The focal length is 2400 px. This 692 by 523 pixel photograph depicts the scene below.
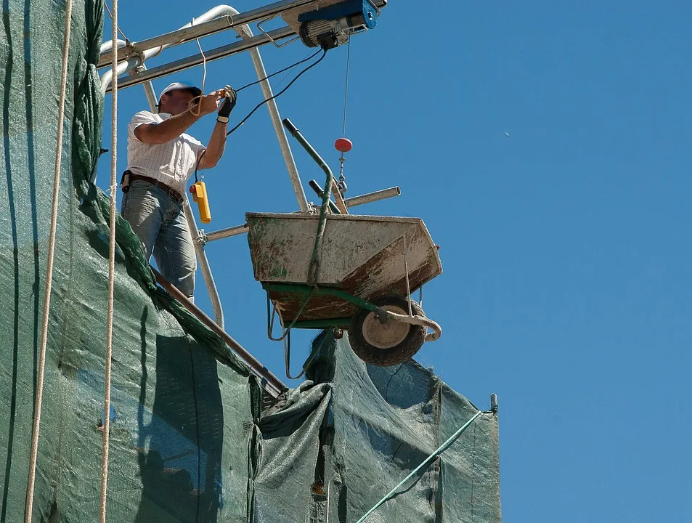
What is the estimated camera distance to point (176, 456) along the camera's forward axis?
1184 cm

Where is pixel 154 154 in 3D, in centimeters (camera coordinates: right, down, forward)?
(-114, -64, 1430)

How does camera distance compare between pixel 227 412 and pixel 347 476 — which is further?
pixel 347 476

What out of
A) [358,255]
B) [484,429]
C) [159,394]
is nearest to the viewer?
[159,394]

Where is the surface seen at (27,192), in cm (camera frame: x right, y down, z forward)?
(-134, -29, 1012)

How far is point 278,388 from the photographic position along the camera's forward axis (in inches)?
623

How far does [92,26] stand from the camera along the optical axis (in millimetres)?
11281

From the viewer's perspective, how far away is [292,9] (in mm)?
15023

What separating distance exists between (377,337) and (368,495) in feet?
5.96

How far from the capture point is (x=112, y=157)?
33.1ft

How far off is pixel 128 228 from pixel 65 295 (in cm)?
115

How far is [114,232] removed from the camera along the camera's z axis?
10.4 metres

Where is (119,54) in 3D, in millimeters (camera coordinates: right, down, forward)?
(-1543, -1407, 16344)

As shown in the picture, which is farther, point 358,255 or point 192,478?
point 358,255

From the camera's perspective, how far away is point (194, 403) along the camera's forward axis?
40.7ft

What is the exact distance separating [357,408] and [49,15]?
21.3ft

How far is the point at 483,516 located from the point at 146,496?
7527 millimetres

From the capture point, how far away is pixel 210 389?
41.7 ft

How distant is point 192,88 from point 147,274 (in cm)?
334

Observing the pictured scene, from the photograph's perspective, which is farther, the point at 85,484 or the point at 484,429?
the point at 484,429

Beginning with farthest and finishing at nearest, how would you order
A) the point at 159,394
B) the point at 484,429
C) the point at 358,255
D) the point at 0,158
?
the point at 484,429, the point at 358,255, the point at 159,394, the point at 0,158

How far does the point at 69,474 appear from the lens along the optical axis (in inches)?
396

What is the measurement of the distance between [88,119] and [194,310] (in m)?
2.83
